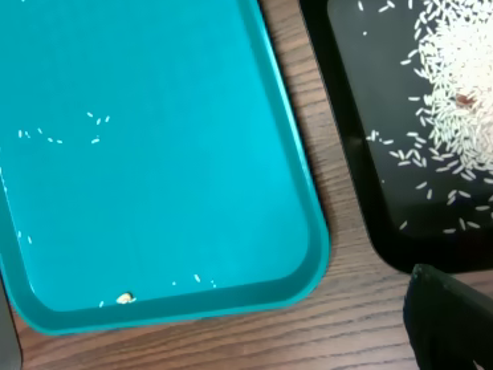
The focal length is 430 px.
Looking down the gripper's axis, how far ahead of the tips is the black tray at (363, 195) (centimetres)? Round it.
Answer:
15 cm
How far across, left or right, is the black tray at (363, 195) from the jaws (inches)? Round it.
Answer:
Right: 4 in
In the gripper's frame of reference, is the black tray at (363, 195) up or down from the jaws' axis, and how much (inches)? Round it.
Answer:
Down: 3 in
